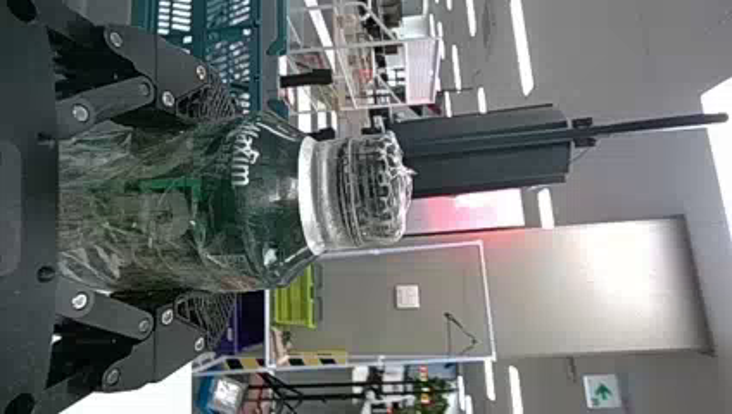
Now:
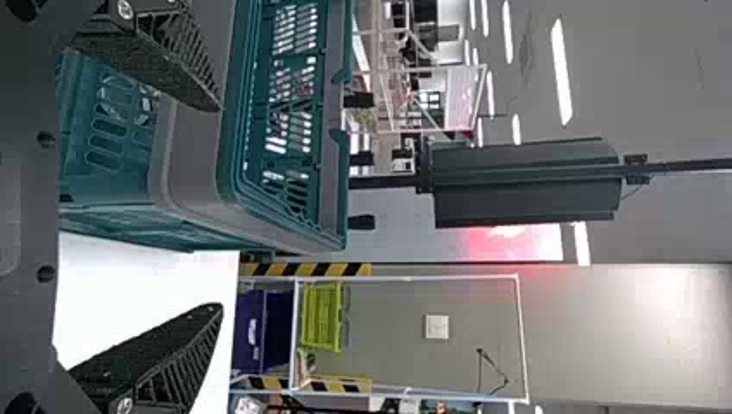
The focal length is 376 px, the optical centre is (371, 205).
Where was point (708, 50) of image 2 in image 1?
[651, 17]
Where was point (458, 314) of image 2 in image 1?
[427, 283]
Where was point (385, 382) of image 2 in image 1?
[360, 352]
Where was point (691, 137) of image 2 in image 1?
[638, 101]
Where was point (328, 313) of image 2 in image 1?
[300, 291]
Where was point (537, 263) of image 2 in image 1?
[502, 229]
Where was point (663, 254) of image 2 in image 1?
[617, 214]
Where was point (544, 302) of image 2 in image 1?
[507, 266]
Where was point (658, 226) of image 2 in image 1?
[612, 188]
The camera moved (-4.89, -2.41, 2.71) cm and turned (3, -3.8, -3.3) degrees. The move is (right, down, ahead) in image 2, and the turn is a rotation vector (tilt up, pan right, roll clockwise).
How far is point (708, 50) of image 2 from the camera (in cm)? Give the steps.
Match in image 1: (651, 17)
Lens distortion: small
With the camera's turn undone = (651, 17) rotated by (-3, 3.8, 3.3) degrees = (695, 49)
Disparity in x = 695 - 708 = -13 px
Pixels from centre = 695 - 371 = 324 px
Depth = (focal length * move right - pixels from centre * move ahead) / disparity = (376 * (-4.89) - 324 * 2.71) / (-13) = (-1838.64 - 878.04) / (-13) = -2716.68 / (-13) = 209.0 cm
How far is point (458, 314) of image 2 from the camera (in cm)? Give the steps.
Match in image 1: (427, 283)
Lens distortion: small
With the camera's turn undone = (427, 283) rotated by (-3, 3.8, 3.3) degrees = (448, 309)
Disparity in x = 448 - 458 = -10 px
Pixels from centre = 448 - 371 = 77 px
Depth = (focal length * move right - pixels from centre * move ahead) / disparity = (376 * (-4.89) - 77 * 2.71) / (-10) = (-1838.64 - 208.67) / (-10) = -2047.31 / (-10) = 204.7 cm
